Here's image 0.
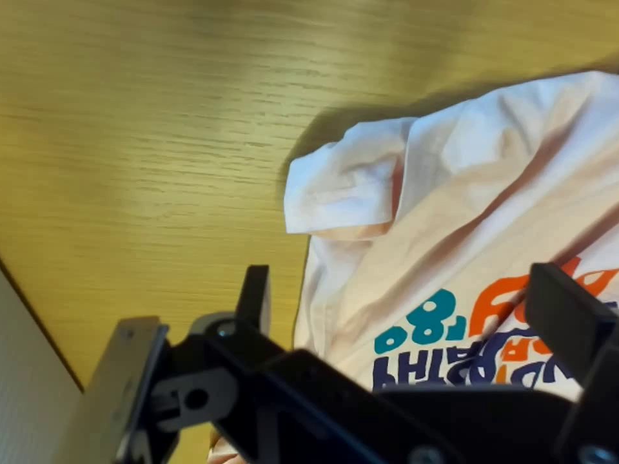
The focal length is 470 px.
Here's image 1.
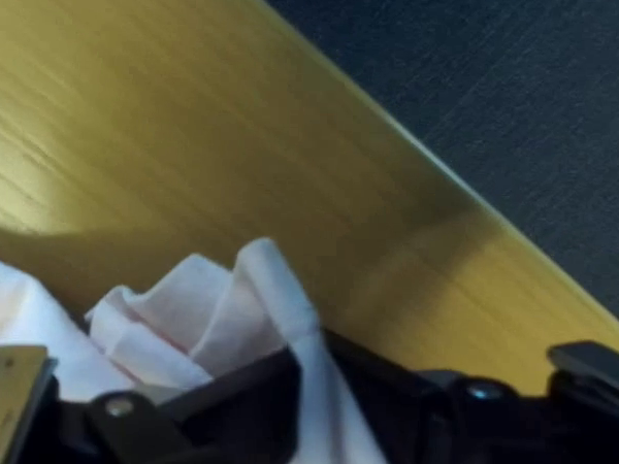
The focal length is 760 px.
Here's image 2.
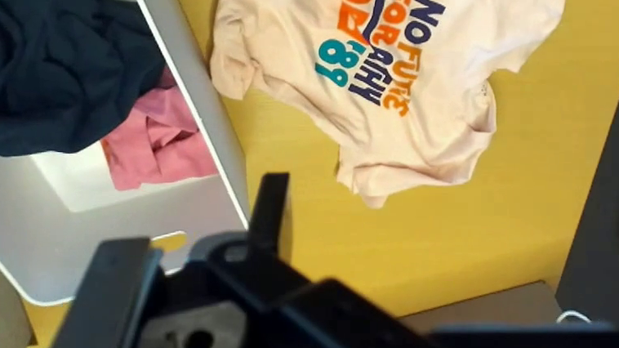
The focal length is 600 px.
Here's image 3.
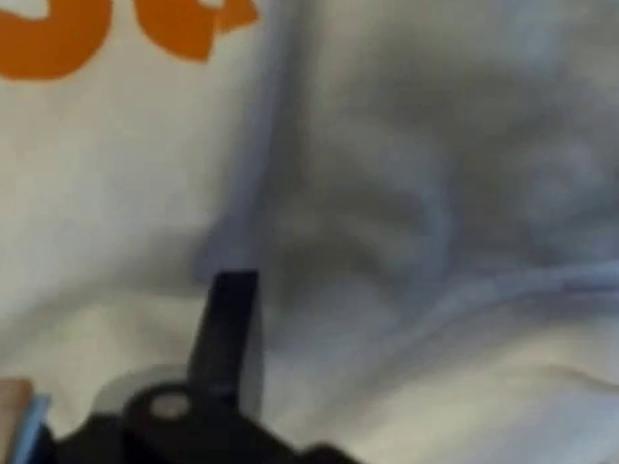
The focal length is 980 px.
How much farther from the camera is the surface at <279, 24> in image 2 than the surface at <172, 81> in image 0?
515 millimeters

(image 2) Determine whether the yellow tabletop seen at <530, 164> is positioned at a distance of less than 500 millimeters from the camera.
no

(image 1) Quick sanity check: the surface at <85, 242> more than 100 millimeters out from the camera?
yes

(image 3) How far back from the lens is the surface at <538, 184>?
approx. 161 millimeters

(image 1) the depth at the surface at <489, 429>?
approx. 116 millimeters

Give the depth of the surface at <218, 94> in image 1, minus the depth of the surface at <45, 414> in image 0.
-123 millimeters

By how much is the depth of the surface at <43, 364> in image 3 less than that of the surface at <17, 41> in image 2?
488 millimeters

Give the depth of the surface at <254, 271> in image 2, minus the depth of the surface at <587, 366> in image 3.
-53 millimeters

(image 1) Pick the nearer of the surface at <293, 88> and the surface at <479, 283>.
the surface at <293, 88>

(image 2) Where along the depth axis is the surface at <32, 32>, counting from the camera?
approx. 664 millimeters

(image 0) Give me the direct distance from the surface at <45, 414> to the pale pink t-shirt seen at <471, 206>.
approx. 288 millimeters

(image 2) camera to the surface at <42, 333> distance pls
approx. 1053 millimeters

